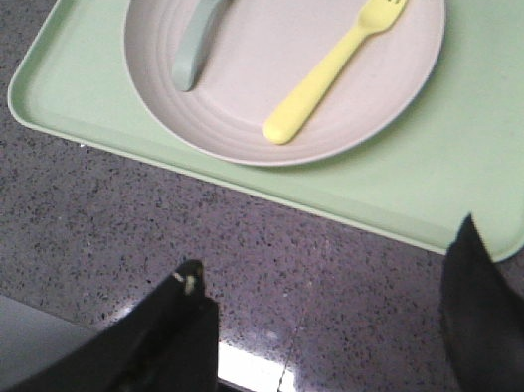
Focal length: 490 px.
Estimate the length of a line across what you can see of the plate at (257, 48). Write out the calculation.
Physical span ≈ 21.9 cm
Edge pixels: (124, 48), (438, 48)
Span in pixels = 438 - 124 = 314 px
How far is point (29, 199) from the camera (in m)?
0.350
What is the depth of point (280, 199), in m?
0.322
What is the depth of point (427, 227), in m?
0.307
